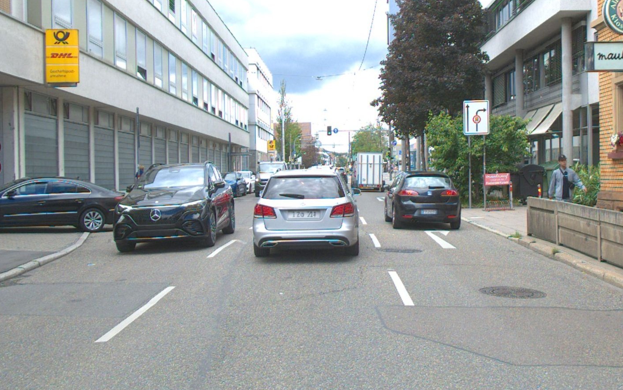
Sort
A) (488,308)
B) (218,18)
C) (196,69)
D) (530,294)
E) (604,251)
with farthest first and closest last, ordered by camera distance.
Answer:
(218,18) > (196,69) > (604,251) > (530,294) > (488,308)

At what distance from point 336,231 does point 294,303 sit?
126 inches

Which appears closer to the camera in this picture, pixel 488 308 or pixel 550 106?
pixel 488 308

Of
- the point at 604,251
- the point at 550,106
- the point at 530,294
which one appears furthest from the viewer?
the point at 550,106

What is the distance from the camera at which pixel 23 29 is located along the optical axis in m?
21.5

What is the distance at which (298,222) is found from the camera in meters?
11.5

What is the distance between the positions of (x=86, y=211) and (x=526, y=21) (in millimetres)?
21722

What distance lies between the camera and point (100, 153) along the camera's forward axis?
1234 inches

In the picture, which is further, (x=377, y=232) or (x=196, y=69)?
(x=196, y=69)

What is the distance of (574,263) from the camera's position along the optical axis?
37.4 feet

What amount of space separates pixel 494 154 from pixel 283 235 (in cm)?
1734

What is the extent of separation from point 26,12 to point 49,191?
7.17 metres

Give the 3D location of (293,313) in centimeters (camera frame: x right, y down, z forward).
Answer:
(-19, 121, 772)

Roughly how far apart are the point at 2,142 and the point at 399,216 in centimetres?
1315

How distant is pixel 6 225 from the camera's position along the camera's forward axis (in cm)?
1872

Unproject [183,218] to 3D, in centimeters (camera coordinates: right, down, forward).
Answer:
(-255, 44, 1450)

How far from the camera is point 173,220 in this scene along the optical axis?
47.5ft

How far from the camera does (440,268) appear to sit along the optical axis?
11.1m

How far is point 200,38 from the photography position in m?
50.4

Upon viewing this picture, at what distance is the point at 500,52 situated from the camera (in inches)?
1471

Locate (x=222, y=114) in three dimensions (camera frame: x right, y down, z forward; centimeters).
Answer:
(-747, -650, 6069)

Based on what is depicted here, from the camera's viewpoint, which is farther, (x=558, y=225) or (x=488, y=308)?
(x=558, y=225)

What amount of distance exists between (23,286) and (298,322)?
5413 millimetres
